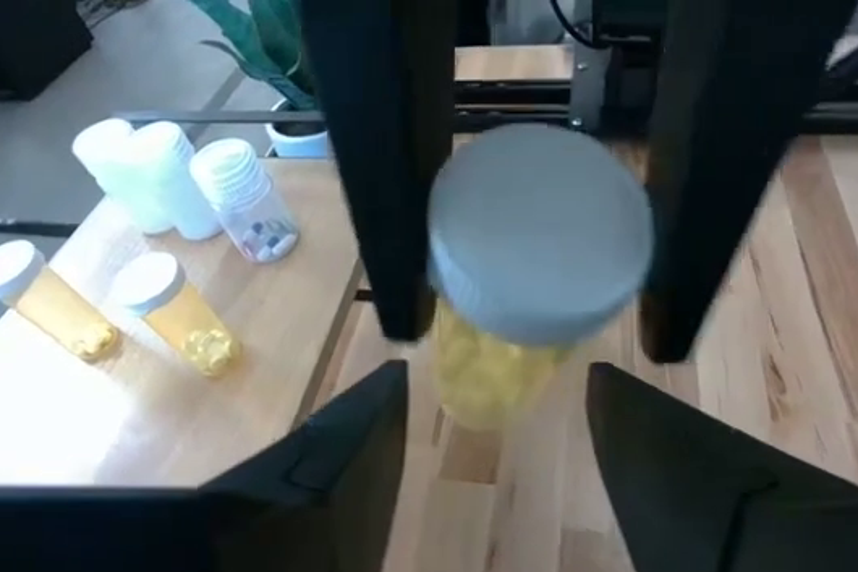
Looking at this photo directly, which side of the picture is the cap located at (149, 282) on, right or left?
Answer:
left
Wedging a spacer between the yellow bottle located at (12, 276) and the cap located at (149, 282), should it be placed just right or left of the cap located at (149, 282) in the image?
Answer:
left
